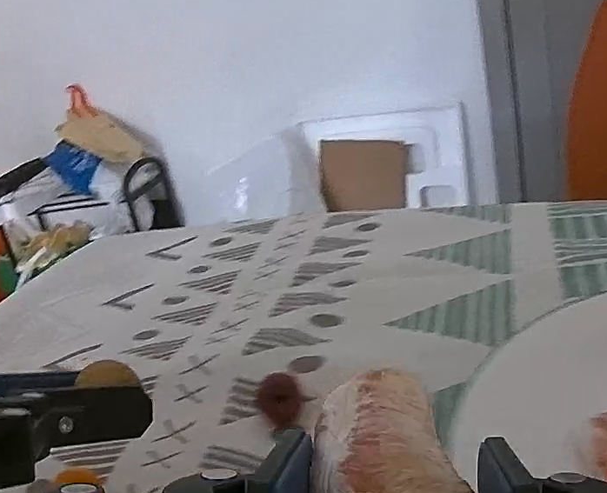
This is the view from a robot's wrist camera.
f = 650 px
[request] What depth does the camera see the surface at column 540, row 287 at?
[reply] 36.2 centimeters
[request] Which of these two is further from the camera: the surface at column 536, row 312, the surface at column 214, row 128?
[reply] the surface at column 214, row 128
[request] How far does the surface at column 74, row 112 sit from the surface at column 450, row 258?
[reply] 180.3 centimeters
[request] Looking at this photo, what's the depth of the surface at column 74, row 112?
[reply] 195.9 centimeters
[request] Find which of the surface at column 450, row 258 and the surface at column 139, row 483 lies farther from the camera.
[reply] the surface at column 450, row 258
[request] So how far away from us is the surface at column 481, row 151 in this picture?
[reply] 167.5 centimeters
[request] In three-dimensional space, how far apart are the surface at column 214, row 128 and the surface at column 481, row 151?
[reply] 78.4 centimeters
